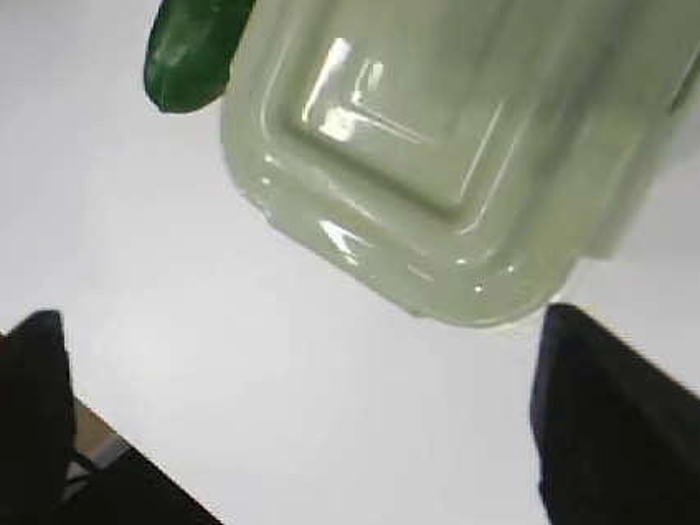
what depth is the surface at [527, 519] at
0.237 m
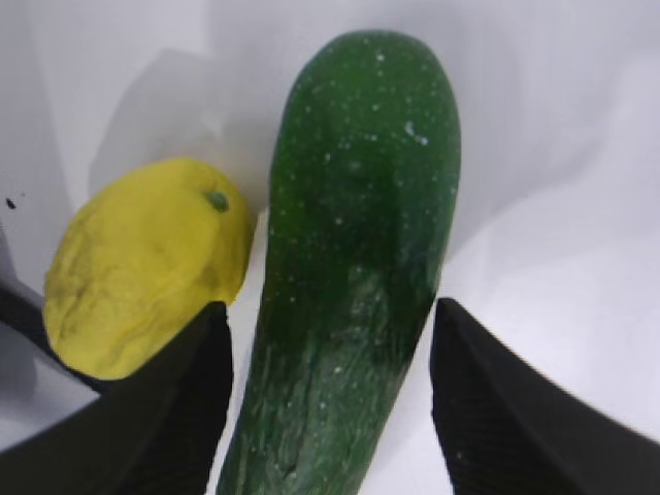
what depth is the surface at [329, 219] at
0.104 m
